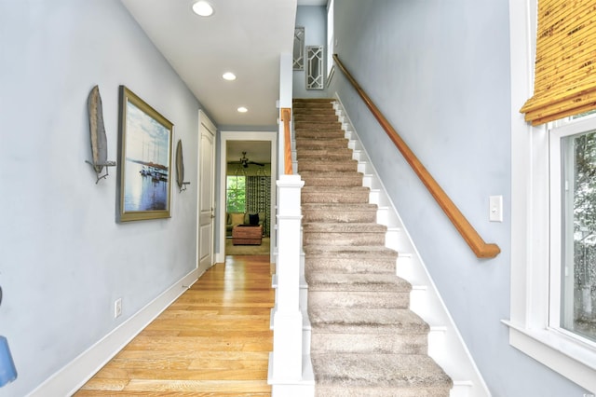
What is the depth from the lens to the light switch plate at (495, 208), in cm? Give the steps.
Edge pixels: (496, 195), (495, 221)
True size across the view ≈ 12.7 cm
Size in pixels = √((496 - 495)² + (221 - 195)²) = 26 px
Focal length ≈ 290 px
Distance from the camera = focal length × true size / size in pixels = 290 × 12.7 / 26 = 141.7 cm
